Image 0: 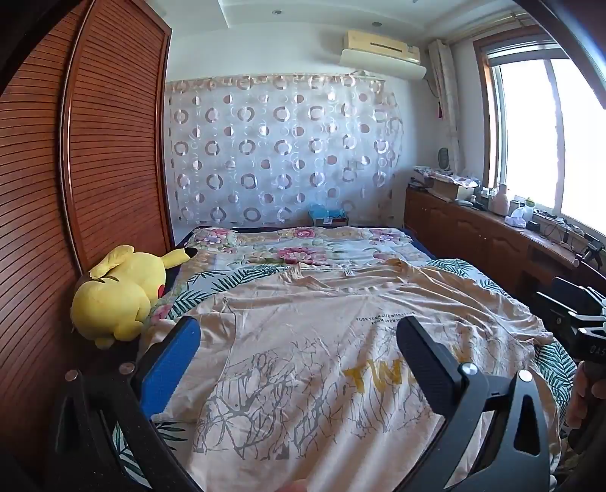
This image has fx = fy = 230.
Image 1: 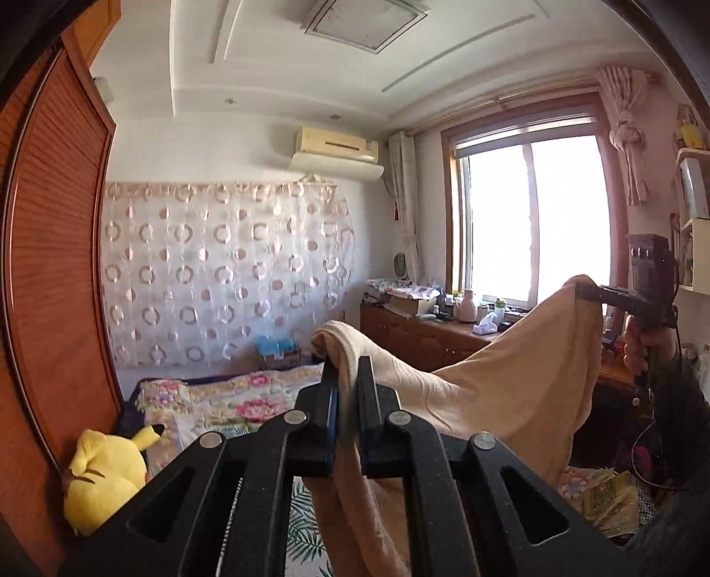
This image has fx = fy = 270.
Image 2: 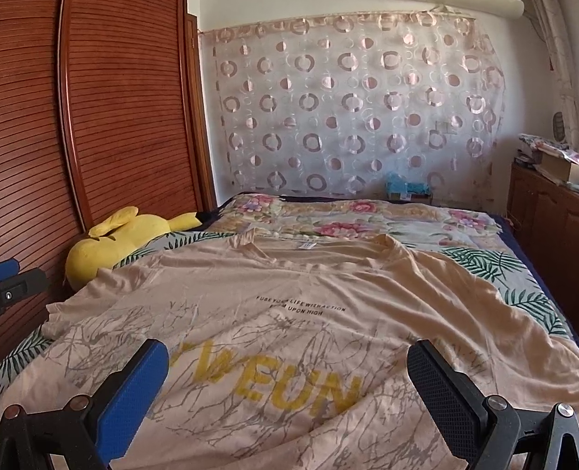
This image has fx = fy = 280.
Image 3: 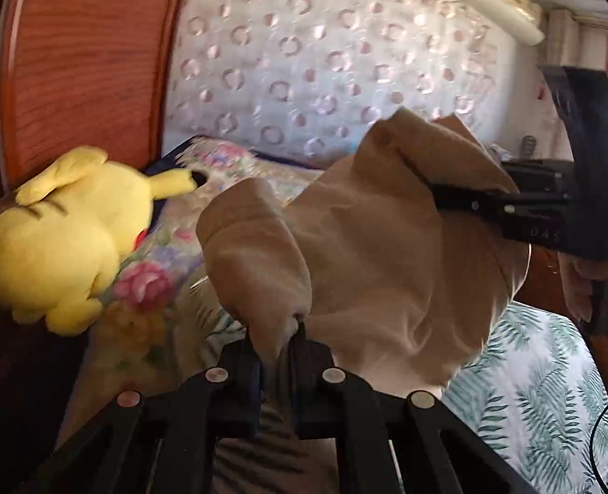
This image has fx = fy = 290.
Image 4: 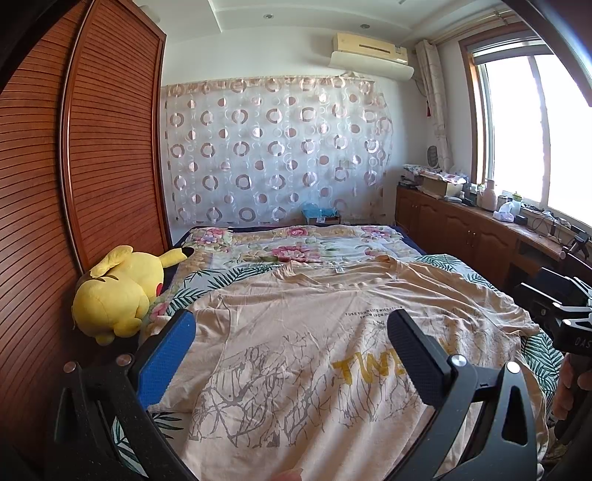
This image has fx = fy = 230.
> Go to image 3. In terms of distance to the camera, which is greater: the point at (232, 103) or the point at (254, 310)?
point at (232, 103)
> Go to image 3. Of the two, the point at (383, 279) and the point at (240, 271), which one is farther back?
point at (383, 279)
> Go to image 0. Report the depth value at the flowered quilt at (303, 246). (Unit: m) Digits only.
1.33
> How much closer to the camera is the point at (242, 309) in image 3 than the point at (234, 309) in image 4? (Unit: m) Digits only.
0.25
